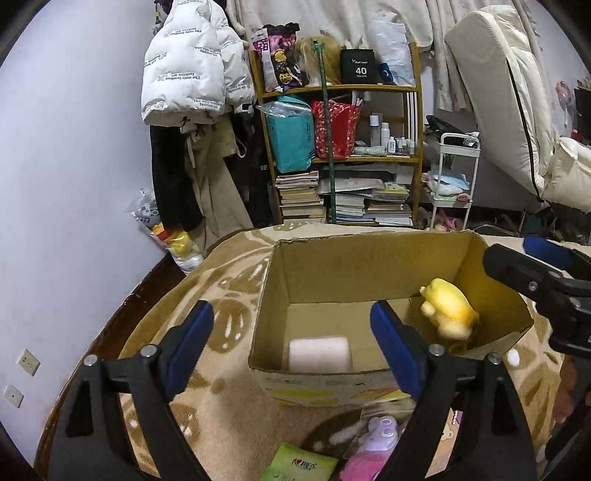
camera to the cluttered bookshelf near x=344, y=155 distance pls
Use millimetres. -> 912
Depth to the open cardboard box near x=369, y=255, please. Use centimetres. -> 24.2
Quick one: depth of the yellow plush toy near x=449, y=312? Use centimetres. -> 18.4
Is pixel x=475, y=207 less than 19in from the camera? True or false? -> False.
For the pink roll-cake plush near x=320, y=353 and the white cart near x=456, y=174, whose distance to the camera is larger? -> white cart
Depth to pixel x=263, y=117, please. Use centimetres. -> 86.3
